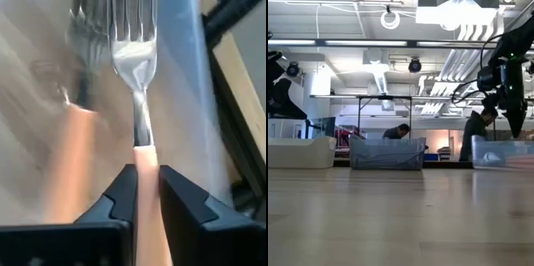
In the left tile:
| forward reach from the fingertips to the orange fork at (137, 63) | 1 in |
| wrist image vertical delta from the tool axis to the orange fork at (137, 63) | Up 2 in |
